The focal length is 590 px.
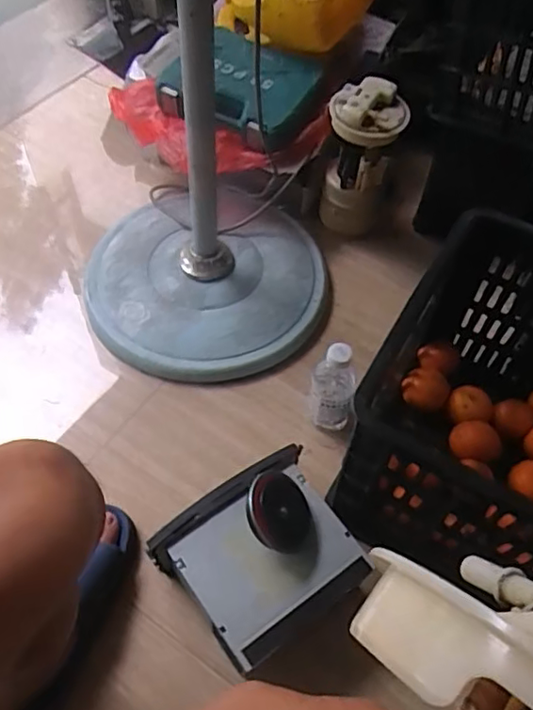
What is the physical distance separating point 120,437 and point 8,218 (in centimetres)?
46.8

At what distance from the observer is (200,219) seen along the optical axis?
86.8 cm

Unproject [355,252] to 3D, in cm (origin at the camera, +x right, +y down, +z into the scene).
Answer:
(15.6, -17.9, 105.0)

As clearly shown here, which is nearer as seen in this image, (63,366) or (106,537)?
(106,537)

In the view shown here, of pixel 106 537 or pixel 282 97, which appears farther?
pixel 282 97

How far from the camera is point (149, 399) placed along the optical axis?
0.871m

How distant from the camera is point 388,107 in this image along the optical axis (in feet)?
2.877

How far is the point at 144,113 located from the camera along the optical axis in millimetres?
1029

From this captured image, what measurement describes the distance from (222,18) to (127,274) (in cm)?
51.0

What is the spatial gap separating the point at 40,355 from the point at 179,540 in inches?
16.73

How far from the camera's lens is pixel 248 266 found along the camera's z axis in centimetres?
95.8

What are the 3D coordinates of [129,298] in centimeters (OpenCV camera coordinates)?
(-21.6, -8.8, 92.5)

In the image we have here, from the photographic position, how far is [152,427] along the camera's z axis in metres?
0.851

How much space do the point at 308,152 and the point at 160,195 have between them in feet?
1.018

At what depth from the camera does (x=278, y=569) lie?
0.629 m

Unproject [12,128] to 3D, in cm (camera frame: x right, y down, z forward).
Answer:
(-49.4, -43.9, 115.5)

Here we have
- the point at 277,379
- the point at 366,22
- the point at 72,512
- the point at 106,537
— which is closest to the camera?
the point at 72,512

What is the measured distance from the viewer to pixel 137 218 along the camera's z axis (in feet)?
3.401

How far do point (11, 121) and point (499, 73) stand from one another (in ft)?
2.844

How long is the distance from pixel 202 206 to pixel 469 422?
1.537 ft

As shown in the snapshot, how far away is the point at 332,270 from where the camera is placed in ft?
3.340

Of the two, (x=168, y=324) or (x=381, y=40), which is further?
(x=381, y=40)

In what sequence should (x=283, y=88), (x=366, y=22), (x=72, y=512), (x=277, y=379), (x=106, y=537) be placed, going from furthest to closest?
(x=366, y=22) > (x=283, y=88) > (x=277, y=379) > (x=106, y=537) > (x=72, y=512)
